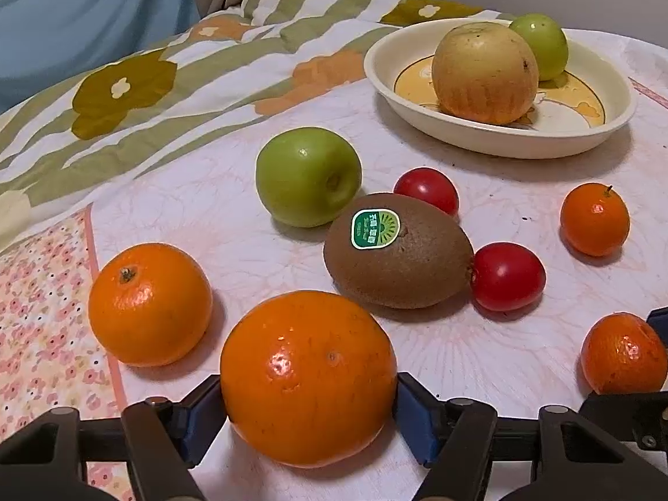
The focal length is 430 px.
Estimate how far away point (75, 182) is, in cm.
65.1
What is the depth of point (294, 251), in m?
0.224
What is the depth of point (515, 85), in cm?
21.8
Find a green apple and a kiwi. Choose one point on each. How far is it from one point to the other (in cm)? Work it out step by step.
Green apple: at (309, 172), depth ~ 20.0 cm
Kiwi: at (392, 251), depth ~ 16.8 cm
Difference across the image ~ 5.2 cm
Depth difference = 20.0 - 16.8 = 3.2 cm
Distance = sqrt(difference across the image**2 + depth difference**2) = sqrt(5.2**2 + 3.2**2) = 6.1 cm
